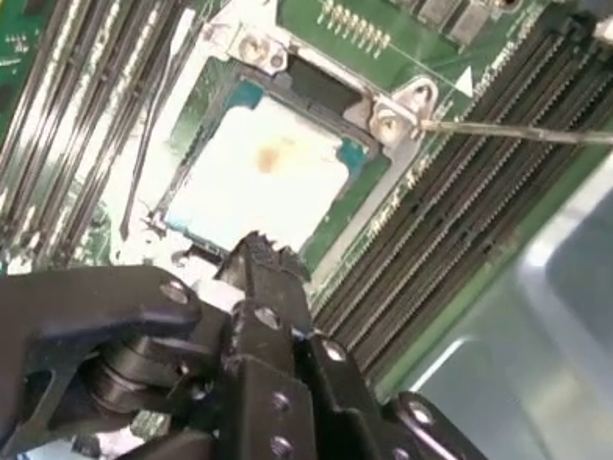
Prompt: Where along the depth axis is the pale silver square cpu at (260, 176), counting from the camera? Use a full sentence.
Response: From where the picture was taken, the pale silver square cpu at (260, 176) is about 19.1 cm away.

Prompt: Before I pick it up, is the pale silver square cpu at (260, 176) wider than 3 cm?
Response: Yep.

